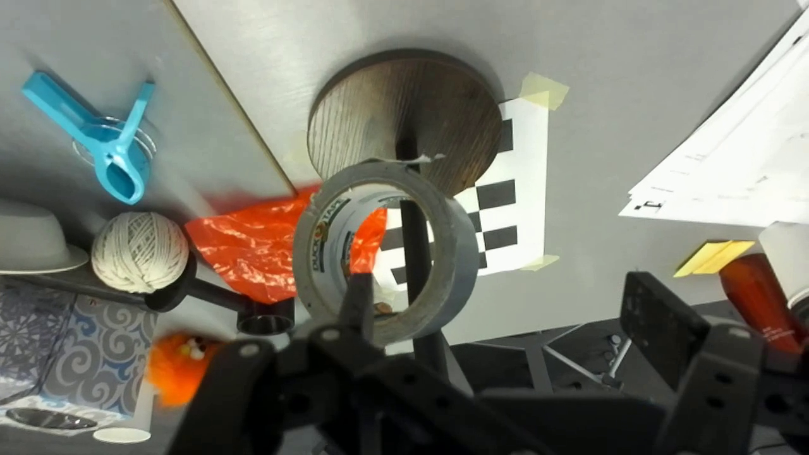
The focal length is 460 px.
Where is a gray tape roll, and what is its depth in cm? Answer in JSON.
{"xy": [371, 184], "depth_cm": 26.3}
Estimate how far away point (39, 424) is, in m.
0.527
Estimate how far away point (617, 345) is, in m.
2.352
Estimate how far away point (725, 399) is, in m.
0.085
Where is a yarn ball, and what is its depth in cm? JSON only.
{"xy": [139, 254], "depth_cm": 41.7}
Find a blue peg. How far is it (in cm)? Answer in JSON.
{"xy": [119, 158], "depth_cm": 37.3}
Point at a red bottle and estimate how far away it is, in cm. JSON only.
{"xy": [751, 286], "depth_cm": 61.0}
